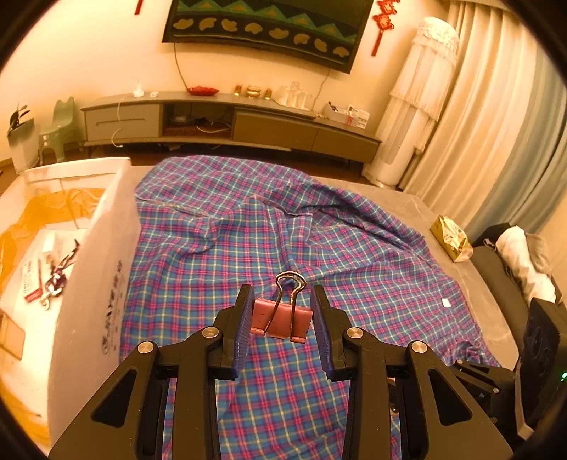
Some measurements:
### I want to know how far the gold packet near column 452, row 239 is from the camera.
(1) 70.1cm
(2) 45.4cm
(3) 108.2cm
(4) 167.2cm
(2) 45.4cm

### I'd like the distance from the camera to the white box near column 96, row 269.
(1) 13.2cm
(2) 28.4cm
(1) 13.2cm

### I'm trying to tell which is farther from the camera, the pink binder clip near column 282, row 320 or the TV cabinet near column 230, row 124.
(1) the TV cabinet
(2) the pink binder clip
(1) the TV cabinet

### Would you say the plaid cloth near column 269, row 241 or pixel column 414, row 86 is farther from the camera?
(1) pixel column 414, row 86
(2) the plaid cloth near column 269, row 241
(1) pixel column 414, row 86

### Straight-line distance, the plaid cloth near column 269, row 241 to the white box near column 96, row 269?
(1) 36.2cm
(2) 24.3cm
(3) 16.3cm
(2) 24.3cm

